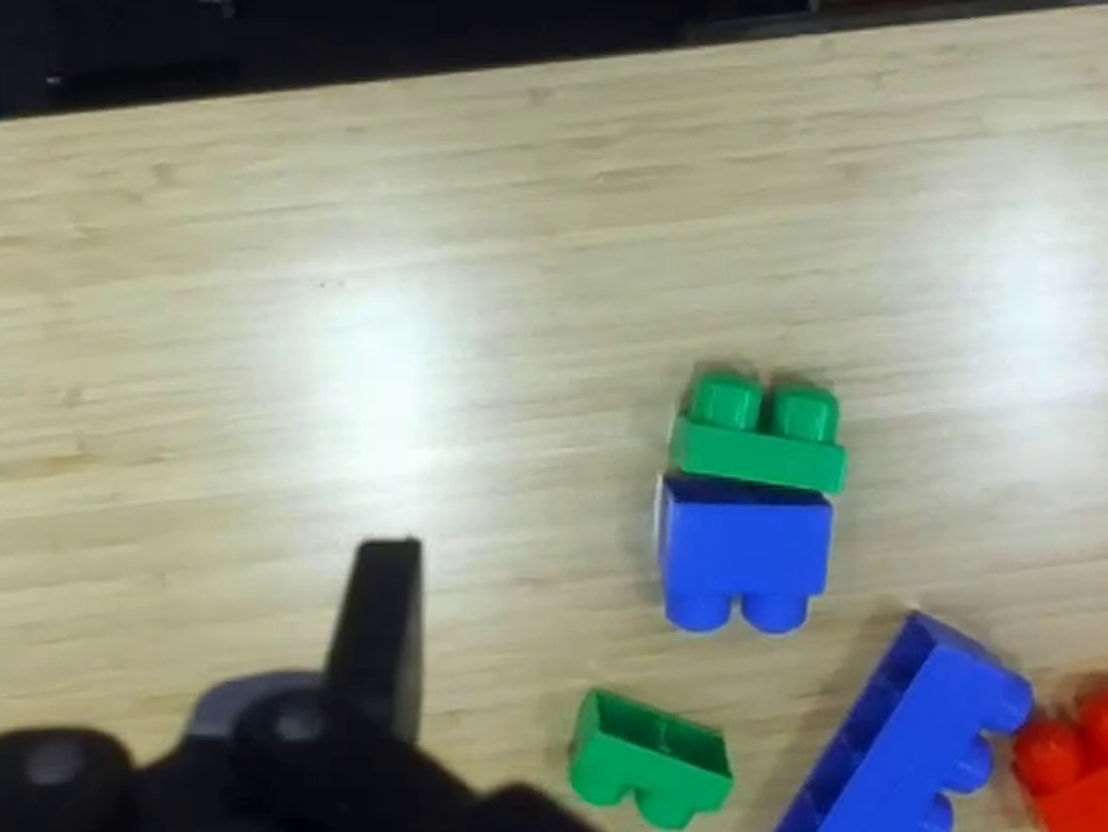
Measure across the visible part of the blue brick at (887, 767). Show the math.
Physical size ~ 6.0 cm
Edge pixels: (835, 735), (950, 807)
Size in the image = sqrt((950 - 835)**2 + (807 - 735)**2) = 136 px
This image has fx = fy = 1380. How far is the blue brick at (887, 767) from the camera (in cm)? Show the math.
Distance = focal length * physical size / size in the image = 1380 * 6.0 / 136 = 60.9 cm
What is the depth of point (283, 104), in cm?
51.0
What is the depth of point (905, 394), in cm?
56.8
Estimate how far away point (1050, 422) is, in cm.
57.6
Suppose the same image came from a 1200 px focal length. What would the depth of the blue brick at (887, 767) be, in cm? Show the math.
Distance = focal length * physical size / size in the image = 1200 * 6.0 / 136 = 52.9 cm
